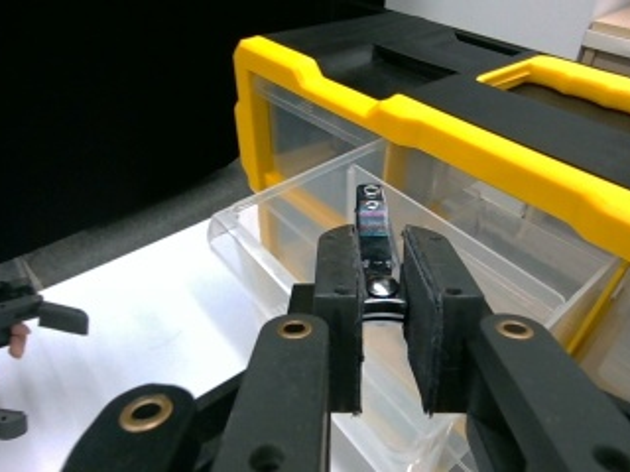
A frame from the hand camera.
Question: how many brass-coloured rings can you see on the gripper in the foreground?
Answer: three

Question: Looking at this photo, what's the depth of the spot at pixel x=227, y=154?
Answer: Approximately 163.0 centimetres.

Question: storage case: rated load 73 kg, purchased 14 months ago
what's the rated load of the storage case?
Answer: the storage case is rated for 73 kg.

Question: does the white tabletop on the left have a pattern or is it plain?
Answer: plain, no pattern

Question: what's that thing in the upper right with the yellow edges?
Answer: a black and yellow storage organizer

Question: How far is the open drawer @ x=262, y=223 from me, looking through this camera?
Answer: 19.9 centimetres from the camera.

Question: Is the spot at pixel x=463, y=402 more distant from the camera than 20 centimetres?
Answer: nope

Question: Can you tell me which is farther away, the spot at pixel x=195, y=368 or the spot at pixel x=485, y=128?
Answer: the spot at pixel x=195, y=368

